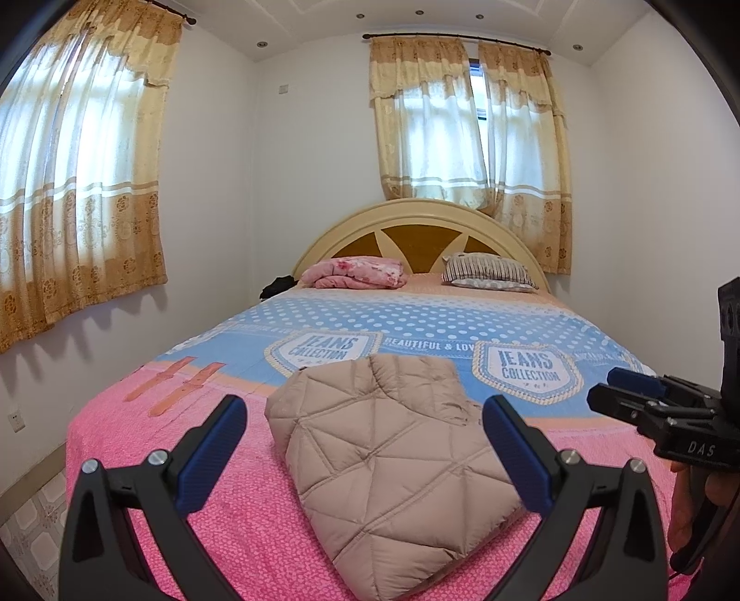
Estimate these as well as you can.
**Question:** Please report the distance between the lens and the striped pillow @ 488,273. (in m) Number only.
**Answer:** 1.54

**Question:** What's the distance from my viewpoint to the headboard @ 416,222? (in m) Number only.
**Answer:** 1.81

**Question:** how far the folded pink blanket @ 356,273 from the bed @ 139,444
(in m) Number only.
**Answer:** 1.27

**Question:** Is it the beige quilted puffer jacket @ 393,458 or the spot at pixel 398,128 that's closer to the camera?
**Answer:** beige quilted puffer jacket @ 393,458

